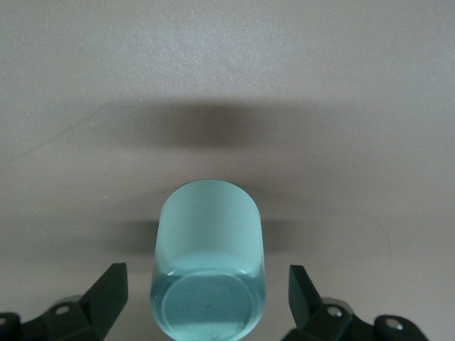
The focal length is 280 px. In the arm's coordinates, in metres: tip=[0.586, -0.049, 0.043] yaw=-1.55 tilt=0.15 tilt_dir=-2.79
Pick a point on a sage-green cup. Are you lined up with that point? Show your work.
Sage-green cup: pixel (207, 262)
Going straight down, the gripper lands at: (211, 271)
Gap right in the image ≈ -0.001 m
Gap up in the image ≈ 0.026 m
Image right, in the arm's axes = (cos(yaw), sin(yaw)) = (cos(-1.55), sin(-1.55)) = (0.021, -1.000)
Image up, in the arm's axes = (-sin(yaw), cos(yaw)) = (1.000, 0.021)
Move = gap right × image right + gap up × image up = -0.001 × (0.021, -1.000) + 0.026 × (1.000, 0.021) = (0.026, 0.002) m
New position = tip + move = (0.586, -0.049) + (0.026, 0.002) = (0.612, -0.047) m
Distance to move = √(0.026² + 0.002²) = 0.026 m
Lined up (within 0.02 m)? 0.026 ≥ 0.02, so no
